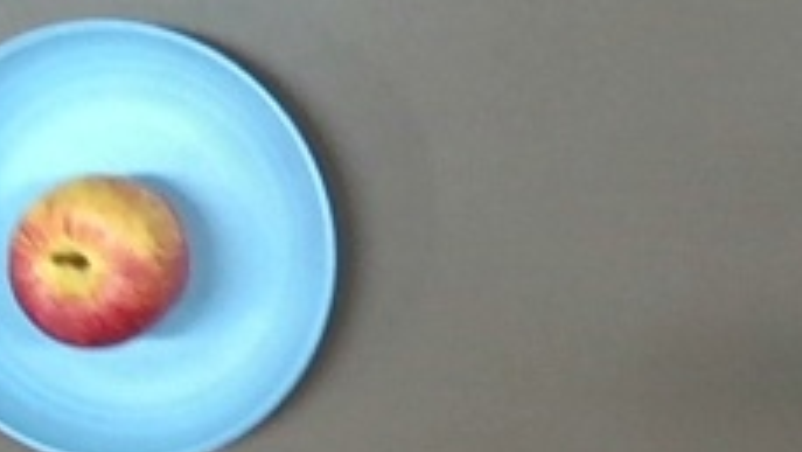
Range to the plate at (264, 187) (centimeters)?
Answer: 60cm
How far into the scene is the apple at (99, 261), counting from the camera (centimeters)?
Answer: 56cm
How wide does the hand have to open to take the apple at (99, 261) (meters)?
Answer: 0.07m
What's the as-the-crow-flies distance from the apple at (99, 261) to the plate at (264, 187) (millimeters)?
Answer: 82mm
